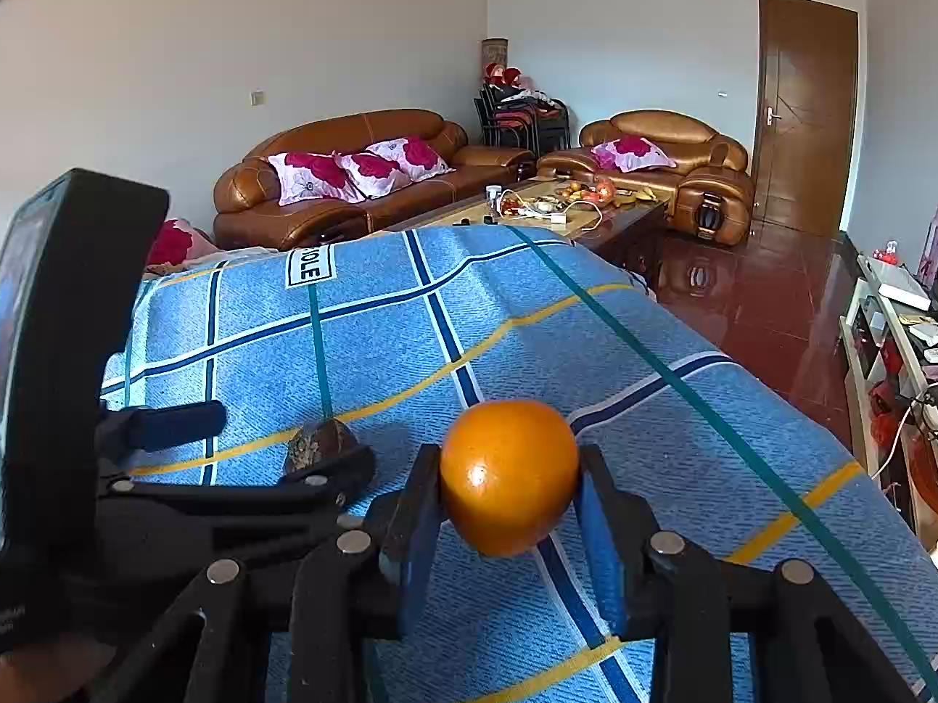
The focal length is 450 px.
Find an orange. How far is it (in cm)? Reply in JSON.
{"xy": [510, 453], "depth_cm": 9.9}
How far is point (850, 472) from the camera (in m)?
0.118
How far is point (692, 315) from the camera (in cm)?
200.7
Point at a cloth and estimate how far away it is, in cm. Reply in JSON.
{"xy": [510, 682], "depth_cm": 11.2}
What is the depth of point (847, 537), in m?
0.098
